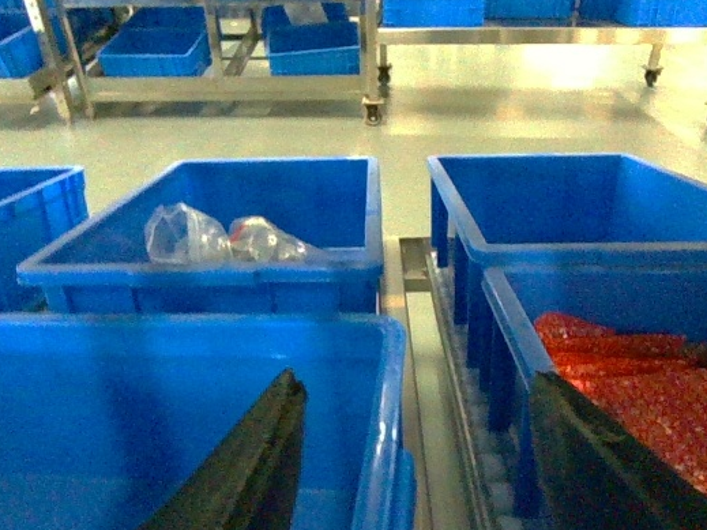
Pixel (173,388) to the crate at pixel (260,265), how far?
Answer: 14.4 centimeters.
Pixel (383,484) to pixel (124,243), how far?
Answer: 57.9 centimeters.
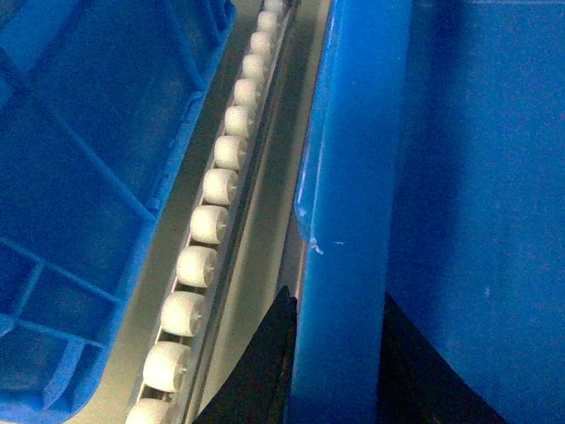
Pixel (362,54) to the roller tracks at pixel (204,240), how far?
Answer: 22.9 centimeters.
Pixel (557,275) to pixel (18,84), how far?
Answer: 29.5 centimeters.
